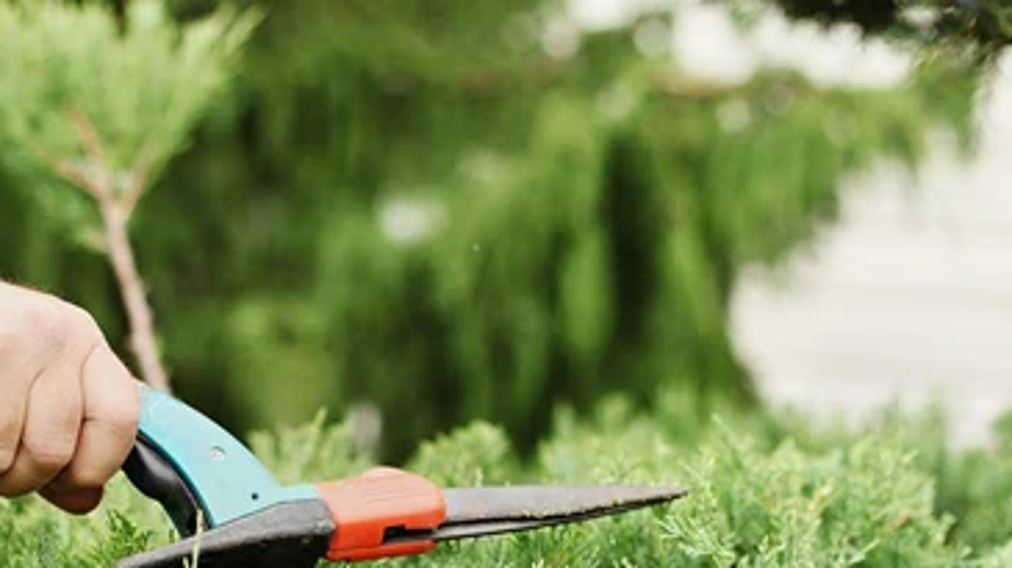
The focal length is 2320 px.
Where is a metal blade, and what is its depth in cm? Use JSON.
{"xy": [542, 505], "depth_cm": 90.5}
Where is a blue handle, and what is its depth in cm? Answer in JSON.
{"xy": [159, 433], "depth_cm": 90.2}
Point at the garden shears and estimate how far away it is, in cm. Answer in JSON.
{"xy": [284, 516], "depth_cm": 87.1}
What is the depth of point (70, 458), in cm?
88.6
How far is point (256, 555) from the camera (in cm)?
86.8
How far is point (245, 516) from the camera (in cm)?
87.1
